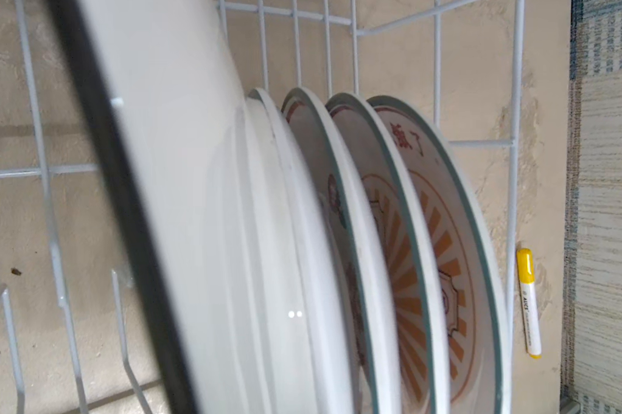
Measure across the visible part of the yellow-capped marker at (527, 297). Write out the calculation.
Real span ~ 14.0 cm
Edge pixels: (523, 248), (533, 358)
Apparent span = sqrt((533 - 523)**2 + (358 - 248)**2) = 110 px
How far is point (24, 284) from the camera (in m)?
0.22
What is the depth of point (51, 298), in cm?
22.8
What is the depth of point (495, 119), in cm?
42.6
